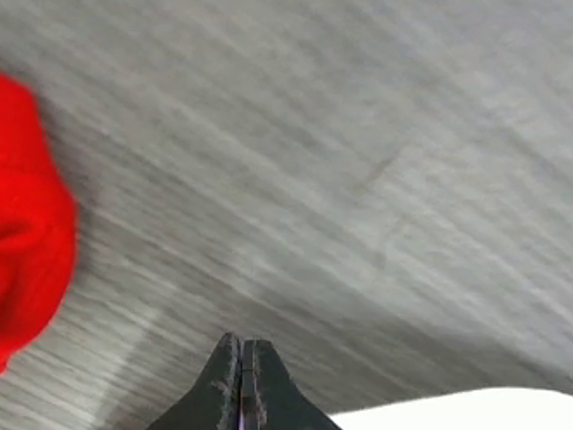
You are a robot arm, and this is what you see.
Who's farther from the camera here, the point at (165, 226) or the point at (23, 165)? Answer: point at (165, 226)
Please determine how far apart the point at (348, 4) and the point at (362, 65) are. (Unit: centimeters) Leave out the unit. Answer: 1.3
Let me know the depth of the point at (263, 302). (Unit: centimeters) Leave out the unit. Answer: 16.6
